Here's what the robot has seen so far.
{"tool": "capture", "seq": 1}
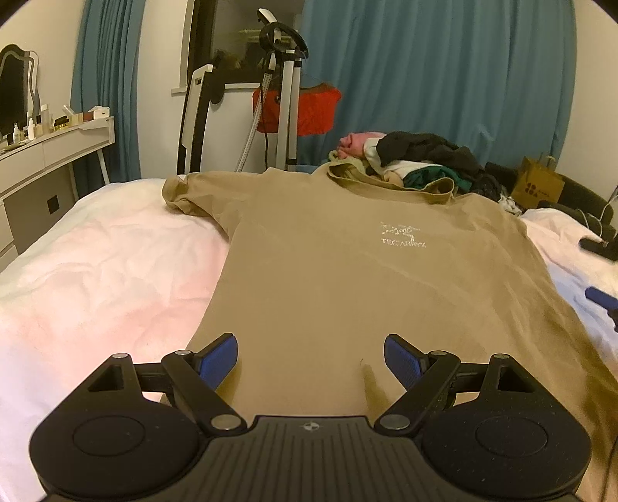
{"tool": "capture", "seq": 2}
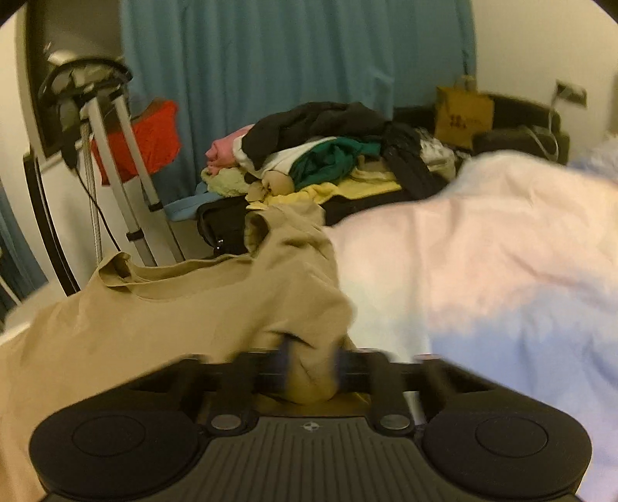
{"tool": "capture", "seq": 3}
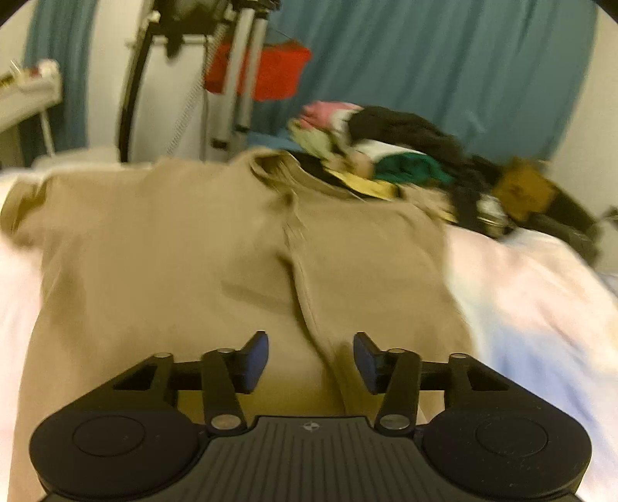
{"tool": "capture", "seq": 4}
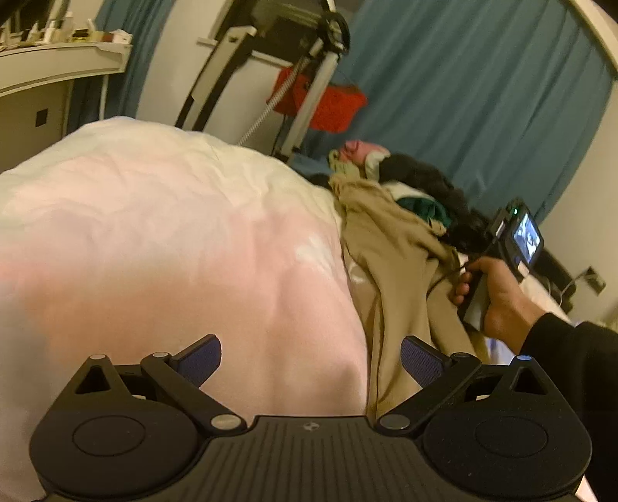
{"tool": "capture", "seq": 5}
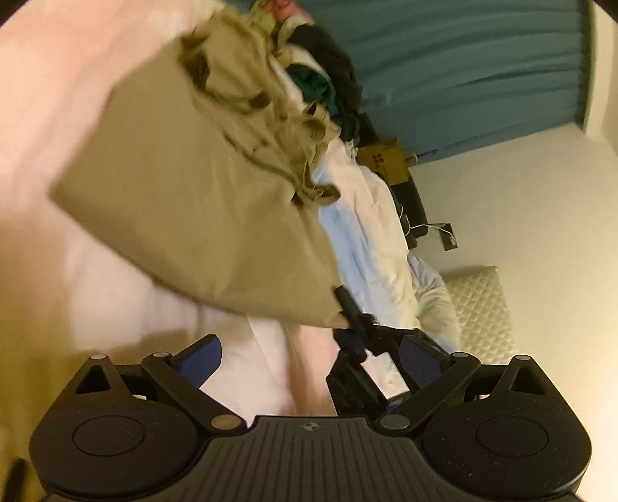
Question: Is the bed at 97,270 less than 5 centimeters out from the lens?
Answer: no

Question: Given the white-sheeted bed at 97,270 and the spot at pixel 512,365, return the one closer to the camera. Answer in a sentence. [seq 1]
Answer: When the white-sheeted bed at 97,270 and the spot at pixel 512,365 are compared by distance to the camera, the closer is the spot at pixel 512,365.

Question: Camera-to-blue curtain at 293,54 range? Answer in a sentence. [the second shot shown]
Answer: Along the camera's viewing axis, the blue curtain at 293,54 is 97 centimeters out.

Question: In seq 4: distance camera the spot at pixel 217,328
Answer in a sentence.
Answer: The distance from the camera to the spot at pixel 217,328 comes out to 19 centimeters.

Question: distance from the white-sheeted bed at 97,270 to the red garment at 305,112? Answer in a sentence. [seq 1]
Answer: The straight-line distance between the white-sheeted bed at 97,270 and the red garment at 305,112 is 98 centimeters.

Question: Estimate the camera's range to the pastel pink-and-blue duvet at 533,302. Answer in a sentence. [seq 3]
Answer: Looking through the camera, the pastel pink-and-blue duvet at 533,302 is about 32 centimeters away.

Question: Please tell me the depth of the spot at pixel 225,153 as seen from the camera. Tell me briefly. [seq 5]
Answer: The spot at pixel 225,153 sits 21 centimeters from the camera.

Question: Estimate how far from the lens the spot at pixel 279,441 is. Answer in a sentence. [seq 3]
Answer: From where the picture was taken, the spot at pixel 279,441 is about 6 centimeters away.

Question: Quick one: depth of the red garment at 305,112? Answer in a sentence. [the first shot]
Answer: The distance from the camera to the red garment at 305,112 comes out to 99 centimeters.

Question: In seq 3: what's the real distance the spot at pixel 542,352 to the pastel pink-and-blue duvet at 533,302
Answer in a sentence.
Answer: The real-world distance between the spot at pixel 542,352 and the pastel pink-and-blue duvet at 533,302 is approximately 8 centimeters.

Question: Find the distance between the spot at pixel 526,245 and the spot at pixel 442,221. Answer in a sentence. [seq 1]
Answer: The spot at pixel 526,245 and the spot at pixel 442,221 sit about 15 centimeters from each other.

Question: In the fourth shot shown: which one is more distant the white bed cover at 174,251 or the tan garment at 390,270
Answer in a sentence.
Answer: Comparing the tan garment at 390,270 and the white bed cover at 174,251, the more distant object is the tan garment.

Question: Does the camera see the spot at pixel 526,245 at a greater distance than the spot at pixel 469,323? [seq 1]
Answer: yes

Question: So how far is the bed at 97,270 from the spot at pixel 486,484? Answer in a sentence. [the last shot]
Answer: In the real scene, the bed at 97,270 and the spot at pixel 486,484 are separated by 16 centimeters, point to point.

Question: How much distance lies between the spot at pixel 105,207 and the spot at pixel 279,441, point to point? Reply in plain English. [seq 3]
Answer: Straight-line distance, the spot at pixel 105,207 to the spot at pixel 279,441: 26 centimeters.

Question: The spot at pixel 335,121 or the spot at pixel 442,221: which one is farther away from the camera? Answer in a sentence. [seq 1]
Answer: Of the spot at pixel 335,121 and the spot at pixel 442,221, the one with the larger depth is the spot at pixel 335,121.

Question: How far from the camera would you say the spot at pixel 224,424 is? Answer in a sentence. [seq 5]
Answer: The distance from the camera to the spot at pixel 224,424 comes out to 6 centimeters.

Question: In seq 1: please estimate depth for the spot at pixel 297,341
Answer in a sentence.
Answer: The picture puts the spot at pixel 297,341 at a depth of 20 centimeters.

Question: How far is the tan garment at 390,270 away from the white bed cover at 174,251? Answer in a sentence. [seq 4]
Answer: The tan garment at 390,270 and the white bed cover at 174,251 are 22 centimeters apart.

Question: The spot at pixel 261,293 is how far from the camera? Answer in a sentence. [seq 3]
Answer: Seen from the camera, the spot at pixel 261,293 lies at a depth of 19 centimeters.

